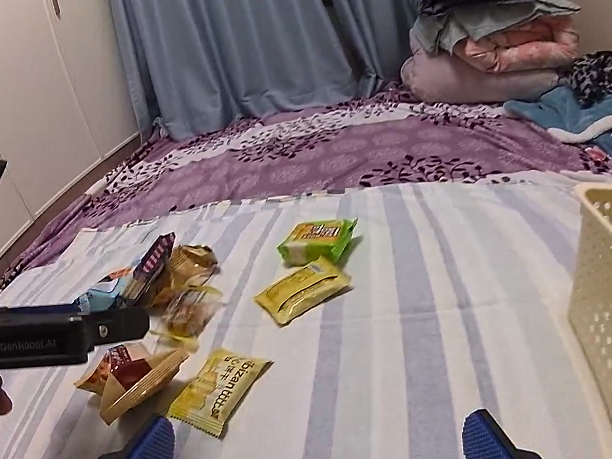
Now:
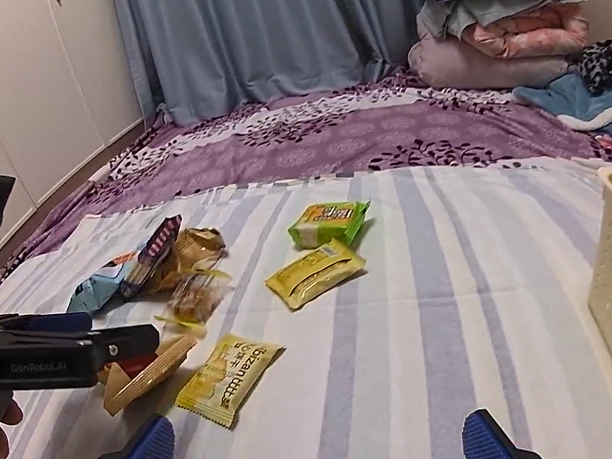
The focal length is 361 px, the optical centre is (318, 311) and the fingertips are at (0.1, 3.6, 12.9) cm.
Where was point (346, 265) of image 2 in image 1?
[333, 282]
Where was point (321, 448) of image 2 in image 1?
[306, 456]
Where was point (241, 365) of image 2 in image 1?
[230, 377]
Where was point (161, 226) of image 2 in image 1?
[155, 243]
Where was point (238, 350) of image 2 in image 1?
[227, 363]
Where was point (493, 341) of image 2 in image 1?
[473, 355]
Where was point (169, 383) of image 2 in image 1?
[162, 394]
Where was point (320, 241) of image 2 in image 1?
[308, 258]
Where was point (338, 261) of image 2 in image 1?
[325, 278]
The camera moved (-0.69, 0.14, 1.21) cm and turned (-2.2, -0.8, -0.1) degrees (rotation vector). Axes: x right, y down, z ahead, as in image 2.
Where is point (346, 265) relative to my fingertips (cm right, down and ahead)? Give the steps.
Same point in image 1: (333, 282)
Lens distortion: small
With the camera's turn undone = (333, 282) rotated by (2.2, 0.8, 0.1) degrees = (338, 268)
Parallax in x = 338 − 346 = -8 px, too small to triangulate
Estimated depth ≈ 30.5 cm
Right of the camera = (x − centre x) × depth ÷ focal length = (346 − 318) × 30.5 ÷ 361 = 2.4 cm
Down from the camera = (y − centre y) × depth ÷ focal length = (265 − 311) × 30.5 ÷ 361 = -3.9 cm
Offset = (right, down, depth) − fingertips = (2.4, -3.9, 30.5) − (0.1, 3.6, 12.9) = (2.3, -7.5, 17.6) cm
Would the fingertips close on that exact spot? no
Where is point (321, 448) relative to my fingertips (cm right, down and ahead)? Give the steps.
Same point in image 1: (306, 456)
Lens distortion: too large to triangulate
Estimated depth ≈ 19.7 cm
Right of the camera ≈ 0.2 cm
Down from the camera ≈ 7.8 cm
Offset = (right, down, depth) − fingertips = (0.2, 7.8, 19.7) − (0.1, 3.6, 12.9) = (0.1, 4.2, 6.8) cm
Would the fingertips close on that exact spot? no
